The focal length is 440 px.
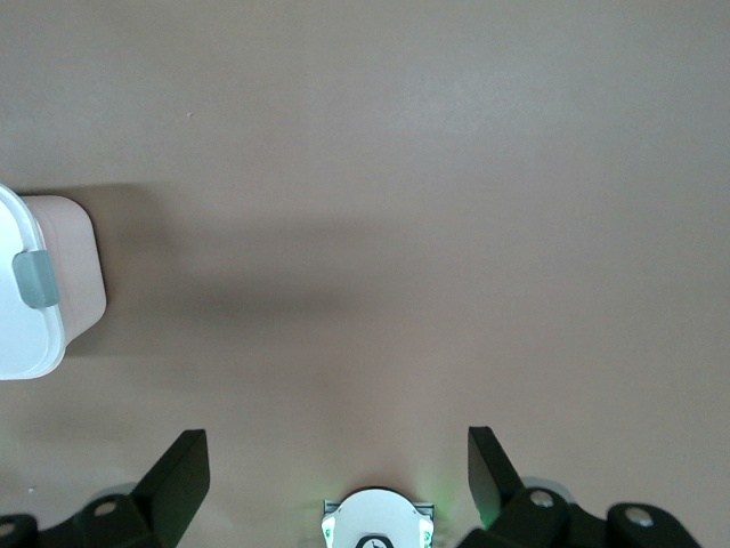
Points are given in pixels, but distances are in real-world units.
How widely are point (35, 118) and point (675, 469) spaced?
108.4 centimetres

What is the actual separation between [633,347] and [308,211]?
1.681 ft

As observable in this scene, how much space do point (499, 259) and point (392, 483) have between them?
1.340ft

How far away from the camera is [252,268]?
2.100 ft

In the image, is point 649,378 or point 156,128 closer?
point 156,128

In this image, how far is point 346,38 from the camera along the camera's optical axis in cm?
55.2

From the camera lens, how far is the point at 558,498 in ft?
0.338

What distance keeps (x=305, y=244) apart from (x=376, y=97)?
0.220m

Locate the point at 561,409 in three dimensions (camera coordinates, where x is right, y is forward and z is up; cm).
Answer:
(29.9, 67.7, -20.6)

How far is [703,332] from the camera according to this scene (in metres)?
0.633

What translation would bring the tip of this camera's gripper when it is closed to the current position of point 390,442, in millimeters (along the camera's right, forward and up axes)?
(48, 544, -208)

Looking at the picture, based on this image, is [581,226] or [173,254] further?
[173,254]

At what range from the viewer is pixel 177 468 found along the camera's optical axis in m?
0.125

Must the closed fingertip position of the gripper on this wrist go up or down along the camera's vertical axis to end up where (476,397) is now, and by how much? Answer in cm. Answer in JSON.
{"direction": "down", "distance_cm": 12.8}

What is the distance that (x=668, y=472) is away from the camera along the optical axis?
2.287 feet

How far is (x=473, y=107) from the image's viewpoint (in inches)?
22.32

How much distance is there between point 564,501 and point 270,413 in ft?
2.150

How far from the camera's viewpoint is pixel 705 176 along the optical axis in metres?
0.576

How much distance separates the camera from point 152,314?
2.191 ft

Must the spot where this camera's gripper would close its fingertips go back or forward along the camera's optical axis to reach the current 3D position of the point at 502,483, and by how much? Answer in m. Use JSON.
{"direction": "back", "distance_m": 0.049}

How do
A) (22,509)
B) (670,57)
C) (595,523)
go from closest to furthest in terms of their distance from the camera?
(595,523)
(670,57)
(22,509)

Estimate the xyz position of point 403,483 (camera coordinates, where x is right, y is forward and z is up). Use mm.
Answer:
(59, 728, -344)

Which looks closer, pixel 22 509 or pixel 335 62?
pixel 335 62

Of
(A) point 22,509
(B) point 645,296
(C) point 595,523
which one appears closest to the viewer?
(C) point 595,523

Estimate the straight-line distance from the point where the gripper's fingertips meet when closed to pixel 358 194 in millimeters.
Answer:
472

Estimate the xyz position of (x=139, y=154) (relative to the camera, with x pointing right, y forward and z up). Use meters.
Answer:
(-0.314, 0.604, 0.167)

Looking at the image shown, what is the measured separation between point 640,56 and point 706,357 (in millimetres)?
436
